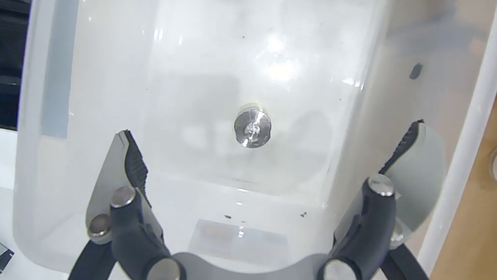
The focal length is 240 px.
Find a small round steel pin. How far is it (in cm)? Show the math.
Location: (251, 130)
Opposite edges: (233, 126), (271, 126)
Apparent span = 271 - 233 = 38 px
Real span ~ 2.4 cm
Distance from the camera = focal length * real span / apparent span = 240 * 2.4 / 38 = 15.2 cm
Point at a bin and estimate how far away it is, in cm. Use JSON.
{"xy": [34, 62], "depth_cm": 8.7}
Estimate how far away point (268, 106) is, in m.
0.194
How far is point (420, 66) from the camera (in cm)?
13.8
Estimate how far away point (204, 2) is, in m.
0.179
